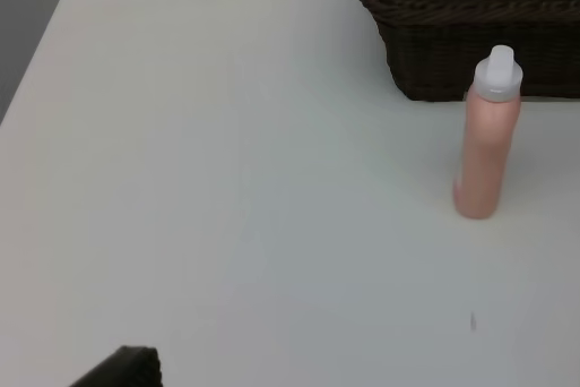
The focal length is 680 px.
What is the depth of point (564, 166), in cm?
49.8
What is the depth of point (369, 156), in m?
0.506
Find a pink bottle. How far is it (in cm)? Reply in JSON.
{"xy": [493, 95], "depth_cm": 39.2}
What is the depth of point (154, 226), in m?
0.461
